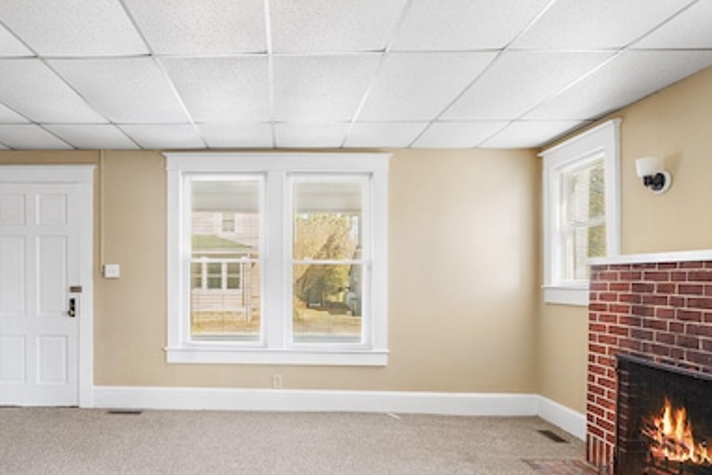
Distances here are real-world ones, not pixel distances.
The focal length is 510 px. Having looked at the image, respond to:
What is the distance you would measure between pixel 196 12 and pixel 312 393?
3452 mm

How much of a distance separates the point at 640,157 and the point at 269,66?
102 inches

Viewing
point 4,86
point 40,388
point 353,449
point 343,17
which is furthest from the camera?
point 40,388

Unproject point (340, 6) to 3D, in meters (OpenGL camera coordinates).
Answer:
(-0.09, 0.99, -2.32)

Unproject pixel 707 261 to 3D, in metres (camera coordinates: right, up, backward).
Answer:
(1.73, -0.14, -2.93)

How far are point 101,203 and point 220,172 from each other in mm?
1166

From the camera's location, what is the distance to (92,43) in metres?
2.47

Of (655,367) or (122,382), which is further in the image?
(122,382)

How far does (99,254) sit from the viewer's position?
14.8 ft

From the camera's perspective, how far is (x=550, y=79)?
336 centimetres

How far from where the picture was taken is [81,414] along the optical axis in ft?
13.6

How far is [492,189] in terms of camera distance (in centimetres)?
503

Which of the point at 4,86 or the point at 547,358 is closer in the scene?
the point at 4,86

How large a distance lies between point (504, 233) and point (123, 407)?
12.7 feet

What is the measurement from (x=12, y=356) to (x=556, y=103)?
502 centimetres

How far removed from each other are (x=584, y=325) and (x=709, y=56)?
2002 millimetres

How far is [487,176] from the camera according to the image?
16.5 ft

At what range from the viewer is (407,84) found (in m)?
3.30

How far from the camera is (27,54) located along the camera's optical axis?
254cm

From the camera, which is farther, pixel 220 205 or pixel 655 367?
pixel 220 205

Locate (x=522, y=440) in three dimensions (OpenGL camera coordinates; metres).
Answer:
(1.25, -1.59, -4.12)

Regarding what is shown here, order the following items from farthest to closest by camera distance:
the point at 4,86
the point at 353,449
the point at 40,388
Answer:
1. the point at 40,388
2. the point at 353,449
3. the point at 4,86

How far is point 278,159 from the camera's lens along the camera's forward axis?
4.75 metres
